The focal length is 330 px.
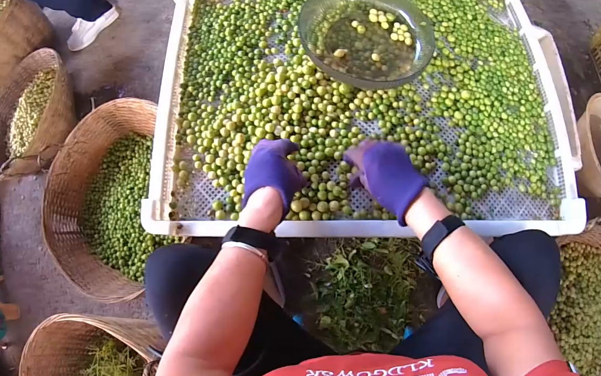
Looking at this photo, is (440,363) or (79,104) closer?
(440,363)

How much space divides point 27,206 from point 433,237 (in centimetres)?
139.8

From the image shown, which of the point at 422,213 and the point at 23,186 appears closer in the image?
the point at 422,213

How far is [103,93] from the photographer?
1062mm

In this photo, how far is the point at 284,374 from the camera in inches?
10.60

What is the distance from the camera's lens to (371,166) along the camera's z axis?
0.456 m

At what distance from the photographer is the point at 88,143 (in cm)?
87.4

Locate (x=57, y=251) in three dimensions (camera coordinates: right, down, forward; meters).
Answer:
(-0.694, 0.169, 0.761)

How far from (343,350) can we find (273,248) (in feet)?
1.070

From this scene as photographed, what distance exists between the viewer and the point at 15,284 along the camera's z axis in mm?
926

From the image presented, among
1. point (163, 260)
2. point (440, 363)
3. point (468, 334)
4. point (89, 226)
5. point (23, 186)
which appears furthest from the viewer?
point (23, 186)

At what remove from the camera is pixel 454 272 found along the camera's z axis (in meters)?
0.365

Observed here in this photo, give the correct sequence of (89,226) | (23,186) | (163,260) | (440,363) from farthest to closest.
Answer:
(23,186)
(89,226)
(163,260)
(440,363)

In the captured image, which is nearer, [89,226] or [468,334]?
[468,334]

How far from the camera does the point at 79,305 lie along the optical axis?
87.6 centimetres

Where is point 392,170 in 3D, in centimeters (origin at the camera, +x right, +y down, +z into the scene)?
(12.5, -2.5, 44.0)

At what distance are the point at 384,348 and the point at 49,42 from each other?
1744mm

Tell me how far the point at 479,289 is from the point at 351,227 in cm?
22.4

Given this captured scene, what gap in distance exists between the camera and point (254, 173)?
45.6 centimetres

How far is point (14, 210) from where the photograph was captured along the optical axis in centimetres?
102.2

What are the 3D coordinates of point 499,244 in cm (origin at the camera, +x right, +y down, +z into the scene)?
(29.7, 7.3, 42.4)

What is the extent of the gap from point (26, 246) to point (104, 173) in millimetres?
519

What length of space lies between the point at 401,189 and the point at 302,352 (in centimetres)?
29.8
